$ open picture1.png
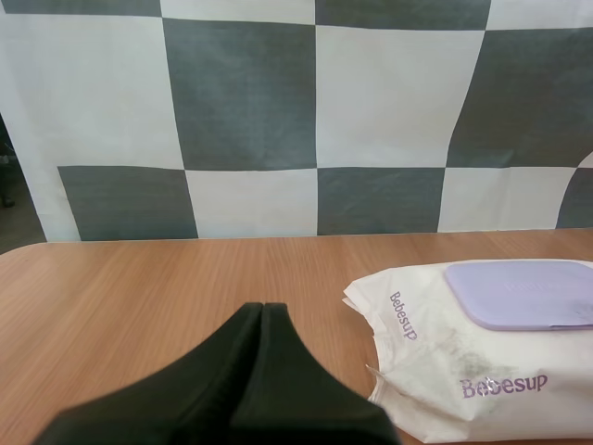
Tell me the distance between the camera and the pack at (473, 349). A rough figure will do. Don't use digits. two hundred twelve millimetres
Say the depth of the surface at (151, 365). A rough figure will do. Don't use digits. two hundred eighty-five millimetres
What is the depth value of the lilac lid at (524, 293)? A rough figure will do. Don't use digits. two hundred thirty-five millimetres
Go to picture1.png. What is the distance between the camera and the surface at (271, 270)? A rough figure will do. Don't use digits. three hundred ninety-six millimetres
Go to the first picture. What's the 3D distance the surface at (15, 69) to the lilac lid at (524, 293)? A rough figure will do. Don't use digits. five hundred sixteen millimetres
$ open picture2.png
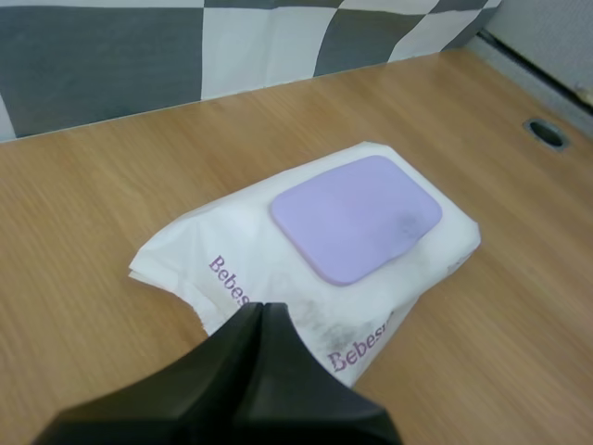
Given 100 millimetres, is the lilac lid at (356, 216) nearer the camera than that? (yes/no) no
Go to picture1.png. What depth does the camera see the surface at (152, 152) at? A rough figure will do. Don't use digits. four hundred sixteen millimetres
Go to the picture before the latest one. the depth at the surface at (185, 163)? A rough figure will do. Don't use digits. four hundred twenty-one millimetres
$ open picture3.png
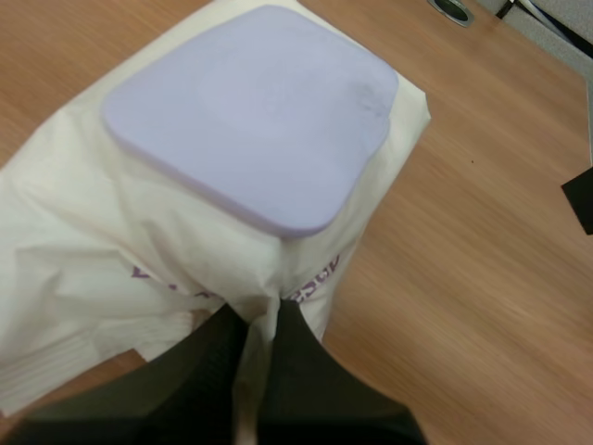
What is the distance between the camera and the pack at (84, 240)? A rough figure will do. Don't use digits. ninety-nine millimetres
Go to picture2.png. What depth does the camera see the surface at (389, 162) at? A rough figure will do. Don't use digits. two hundred fifty-eight millimetres
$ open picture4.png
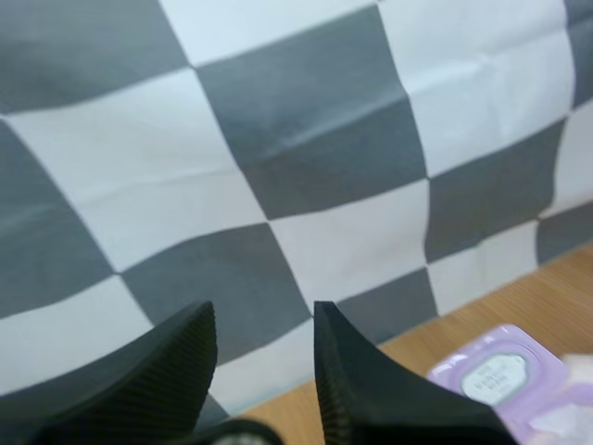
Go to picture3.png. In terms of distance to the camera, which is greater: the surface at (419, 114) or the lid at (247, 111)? the surface at (419, 114)
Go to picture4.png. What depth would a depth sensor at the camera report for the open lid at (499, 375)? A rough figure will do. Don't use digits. three hundred twenty-four millimetres
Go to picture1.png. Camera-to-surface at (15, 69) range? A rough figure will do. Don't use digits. three hundred seventy-eight millimetres
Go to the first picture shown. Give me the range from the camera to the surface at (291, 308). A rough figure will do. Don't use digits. three hundred forty millimetres
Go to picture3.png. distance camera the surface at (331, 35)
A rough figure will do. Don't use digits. one hundred fifty-three millimetres
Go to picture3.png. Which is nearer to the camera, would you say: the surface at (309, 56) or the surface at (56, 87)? the surface at (309, 56)
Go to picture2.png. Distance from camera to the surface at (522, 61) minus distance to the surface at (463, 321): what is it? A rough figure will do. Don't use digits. three hundred forty millimetres
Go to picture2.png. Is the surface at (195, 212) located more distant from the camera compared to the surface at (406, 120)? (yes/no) no
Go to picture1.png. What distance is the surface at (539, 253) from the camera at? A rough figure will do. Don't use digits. four hundred fourteen millimetres
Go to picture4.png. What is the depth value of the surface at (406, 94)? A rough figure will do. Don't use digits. three hundred six millimetres
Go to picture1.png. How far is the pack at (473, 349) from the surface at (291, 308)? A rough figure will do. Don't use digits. one hundred seventy millimetres
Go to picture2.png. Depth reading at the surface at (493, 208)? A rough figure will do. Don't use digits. three hundred ninety-five millimetres
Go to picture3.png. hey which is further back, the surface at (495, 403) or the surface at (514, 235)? the surface at (514, 235)
